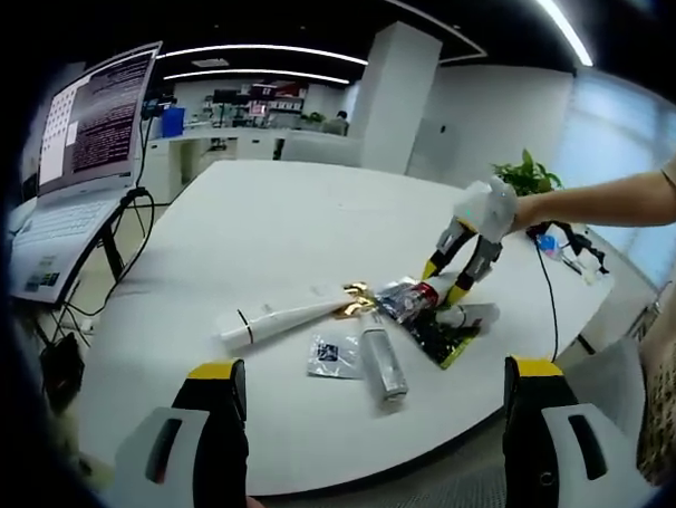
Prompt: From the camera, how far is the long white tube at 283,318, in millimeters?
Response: The depth is 261 mm.

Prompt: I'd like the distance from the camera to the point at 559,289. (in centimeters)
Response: Roughly 46.0 cm from the viewpoint.

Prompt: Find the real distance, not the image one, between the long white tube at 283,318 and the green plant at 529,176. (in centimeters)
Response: That's roughly 110.8 cm.

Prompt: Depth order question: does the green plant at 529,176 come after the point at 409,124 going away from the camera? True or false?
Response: False.

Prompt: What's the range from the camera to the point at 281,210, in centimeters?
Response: The camera is 56.4 cm from the point at 281,210.

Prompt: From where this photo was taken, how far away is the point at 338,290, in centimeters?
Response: 33.6 cm, roughly.

